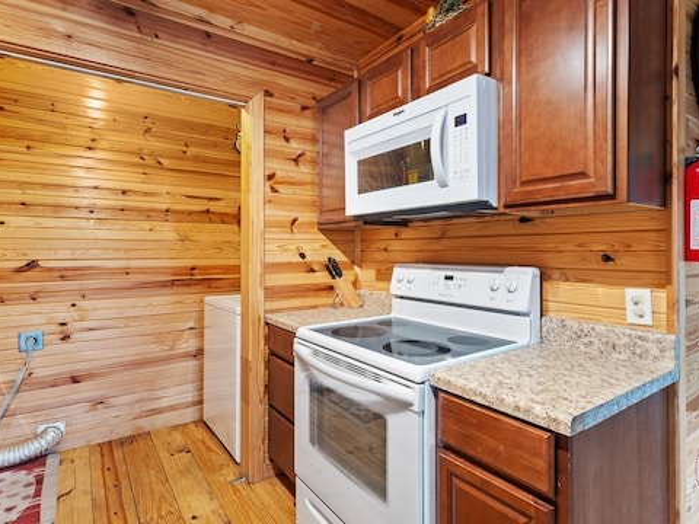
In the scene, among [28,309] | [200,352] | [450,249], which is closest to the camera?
[450,249]

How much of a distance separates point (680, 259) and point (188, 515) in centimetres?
211

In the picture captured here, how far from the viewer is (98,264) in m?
2.48

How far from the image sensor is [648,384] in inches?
42.9

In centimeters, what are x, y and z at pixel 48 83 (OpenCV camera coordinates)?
(-172, -102, 235)

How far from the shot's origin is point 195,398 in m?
2.80

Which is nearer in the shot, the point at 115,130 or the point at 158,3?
the point at 158,3

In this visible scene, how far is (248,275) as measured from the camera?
2.10m

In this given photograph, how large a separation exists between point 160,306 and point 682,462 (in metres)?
2.66

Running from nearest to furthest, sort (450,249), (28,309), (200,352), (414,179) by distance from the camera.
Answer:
(414,179) < (450,249) < (28,309) < (200,352)

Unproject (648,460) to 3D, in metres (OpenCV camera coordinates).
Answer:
(0.83, 0.55, 1.15)

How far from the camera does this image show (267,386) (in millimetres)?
2114

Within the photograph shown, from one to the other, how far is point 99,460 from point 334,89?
2.46 metres

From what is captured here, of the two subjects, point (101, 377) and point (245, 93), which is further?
point (101, 377)

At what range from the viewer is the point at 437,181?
1436 millimetres

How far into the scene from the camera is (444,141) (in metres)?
1.41

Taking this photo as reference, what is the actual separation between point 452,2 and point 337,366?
144cm

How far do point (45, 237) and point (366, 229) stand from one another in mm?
1826

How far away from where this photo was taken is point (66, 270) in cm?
239

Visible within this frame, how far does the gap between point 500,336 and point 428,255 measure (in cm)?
60

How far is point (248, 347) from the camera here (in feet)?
6.90

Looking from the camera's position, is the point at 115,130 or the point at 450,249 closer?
the point at 450,249

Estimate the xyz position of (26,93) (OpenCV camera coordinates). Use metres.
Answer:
(-1.81, -0.94, 2.30)
